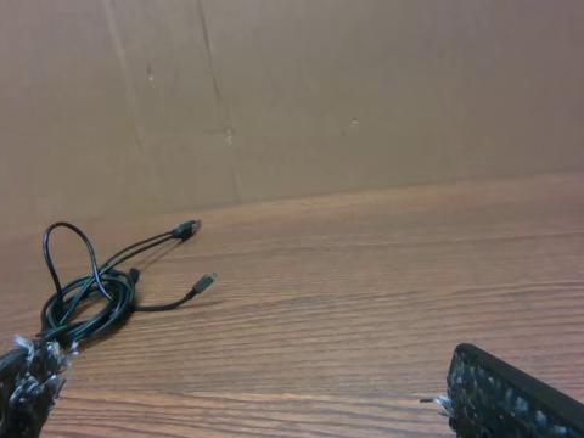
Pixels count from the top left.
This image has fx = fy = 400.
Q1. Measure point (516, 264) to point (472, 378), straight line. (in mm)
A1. The Euclidean distance from point (516, 264) to point (472, 378) measures 369 mm.

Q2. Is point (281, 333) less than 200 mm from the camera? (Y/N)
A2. N.

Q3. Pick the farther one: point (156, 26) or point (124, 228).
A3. Comparing how far point (156, 26) and point (124, 228) are from the camera, the farther is point (124, 228).

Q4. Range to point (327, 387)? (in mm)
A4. The image puts point (327, 387) at a depth of 305 mm.

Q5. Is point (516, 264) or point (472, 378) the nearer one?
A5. The nearer to the camera, of point (516, 264) and point (472, 378), is point (472, 378).

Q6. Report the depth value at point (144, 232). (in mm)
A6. Point (144, 232) is at a depth of 607 mm.

